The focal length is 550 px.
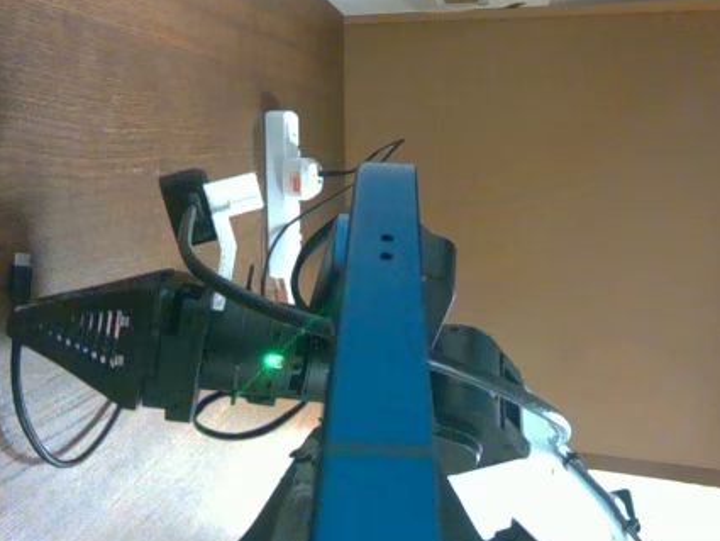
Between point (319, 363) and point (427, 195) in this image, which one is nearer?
point (319, 363)

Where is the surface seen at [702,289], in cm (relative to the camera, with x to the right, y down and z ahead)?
(60.2, 3.3, 94.0)

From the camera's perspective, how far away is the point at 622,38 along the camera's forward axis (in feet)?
2.962

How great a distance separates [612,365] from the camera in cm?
100.5

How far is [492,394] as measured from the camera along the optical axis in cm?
31.5

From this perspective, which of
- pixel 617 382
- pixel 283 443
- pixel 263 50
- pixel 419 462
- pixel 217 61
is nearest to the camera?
pixel 419 462

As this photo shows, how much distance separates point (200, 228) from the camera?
30.4 centimetres

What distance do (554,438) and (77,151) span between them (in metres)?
0.361

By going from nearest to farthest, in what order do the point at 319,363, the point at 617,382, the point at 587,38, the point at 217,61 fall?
the point at 319,363
the point at 217,61
the point at 587,38
the point at 617,382

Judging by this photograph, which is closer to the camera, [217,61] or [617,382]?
[217,61]

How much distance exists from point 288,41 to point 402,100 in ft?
1.086

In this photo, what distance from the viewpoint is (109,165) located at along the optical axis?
0.393m

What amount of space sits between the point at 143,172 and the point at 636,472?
1019 millimetres

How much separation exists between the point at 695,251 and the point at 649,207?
110 millimetres

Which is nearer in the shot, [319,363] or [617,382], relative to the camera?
[319,363]

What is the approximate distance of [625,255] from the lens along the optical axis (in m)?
0.960

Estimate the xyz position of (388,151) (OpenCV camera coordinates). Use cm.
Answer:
(5.5, -22.2, 102.7)

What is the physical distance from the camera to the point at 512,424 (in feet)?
1.057

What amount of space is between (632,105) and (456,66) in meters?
0.311

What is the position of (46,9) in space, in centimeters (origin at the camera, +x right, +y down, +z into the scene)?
(-18.8, -15.7, 33.1)

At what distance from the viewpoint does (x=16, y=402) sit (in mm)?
321

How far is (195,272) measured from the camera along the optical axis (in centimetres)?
30.2

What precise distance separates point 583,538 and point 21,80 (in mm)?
457
